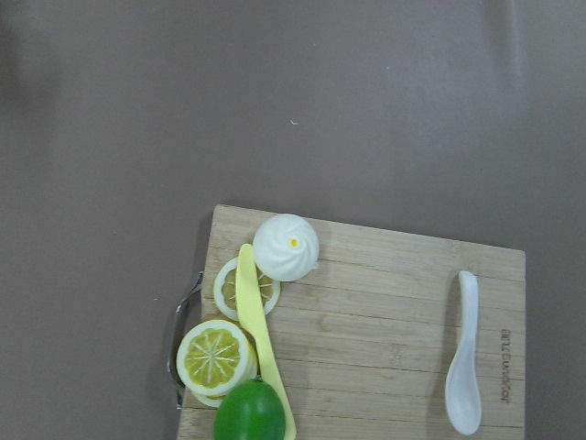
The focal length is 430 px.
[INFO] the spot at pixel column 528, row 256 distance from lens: 47 centimeters
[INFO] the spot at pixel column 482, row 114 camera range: 49 centimeters
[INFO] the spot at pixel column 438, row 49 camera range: 50 centimeters
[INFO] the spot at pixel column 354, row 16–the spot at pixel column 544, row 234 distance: 33 centimeters
